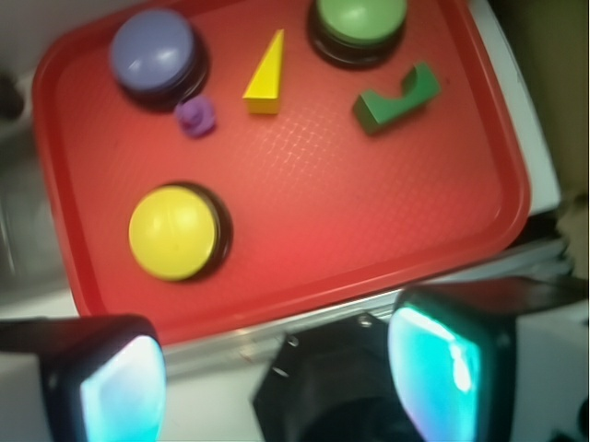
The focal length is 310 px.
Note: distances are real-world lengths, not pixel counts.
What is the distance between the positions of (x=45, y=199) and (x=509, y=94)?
17.57 inches

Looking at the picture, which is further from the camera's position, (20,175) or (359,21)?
(20,175)

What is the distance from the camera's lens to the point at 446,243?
0.841 feet

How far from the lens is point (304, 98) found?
0.265m

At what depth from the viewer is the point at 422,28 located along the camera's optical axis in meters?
0.263

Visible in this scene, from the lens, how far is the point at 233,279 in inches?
10.34

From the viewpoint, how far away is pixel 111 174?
10.62 inches

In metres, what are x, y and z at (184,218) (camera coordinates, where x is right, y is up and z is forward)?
(-0.073, 0.005, 0.232)

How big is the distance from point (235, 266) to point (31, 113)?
0.240 m

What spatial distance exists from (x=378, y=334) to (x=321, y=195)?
0.122 metres

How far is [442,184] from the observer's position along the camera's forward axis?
25.9 cm

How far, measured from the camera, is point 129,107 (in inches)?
10.67

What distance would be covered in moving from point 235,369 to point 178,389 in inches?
2.16

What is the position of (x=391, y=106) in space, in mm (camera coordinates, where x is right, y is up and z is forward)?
(86, 92, 231)

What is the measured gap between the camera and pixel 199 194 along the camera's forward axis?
9.45 inches

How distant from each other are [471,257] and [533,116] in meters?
0.152

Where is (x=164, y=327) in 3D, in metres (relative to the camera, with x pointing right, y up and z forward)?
(-0.101, -0.089, 0.263)

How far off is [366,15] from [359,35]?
1.8 cm

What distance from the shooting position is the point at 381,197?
0.855 feet
